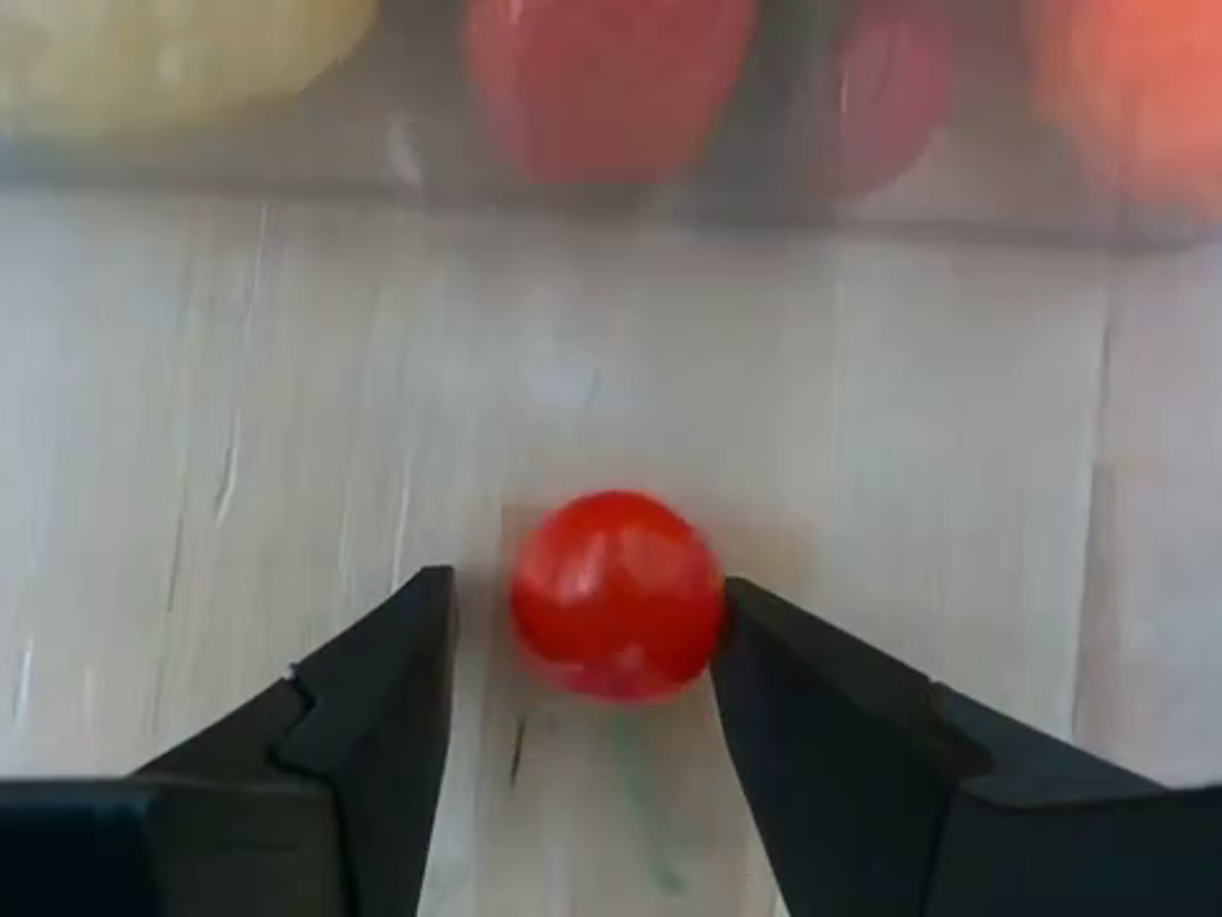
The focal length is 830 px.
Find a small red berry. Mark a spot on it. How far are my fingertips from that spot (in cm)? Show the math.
Where the fingertips would meet: pixel (585, 610), depth ≈ 11.0 cm
Small red berry: pixel (617, 592), depth ≈ 9.2 cm
Forward = object depth - fingertip depth = 9.2 - 11.0 = -1.8 cm
Right of the fingertips ≈ 0.2 cm
Down from the fingertips ≈ -0.5 cm
Total distance = sqrt(forward^2 + right^2 + down^2) = sqrt((-1.8)^2 + 0.2^2 + (-0.5)^2) = 1.9 cm
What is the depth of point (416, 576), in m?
0.10
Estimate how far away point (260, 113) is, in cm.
9.9
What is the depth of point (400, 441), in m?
0.10
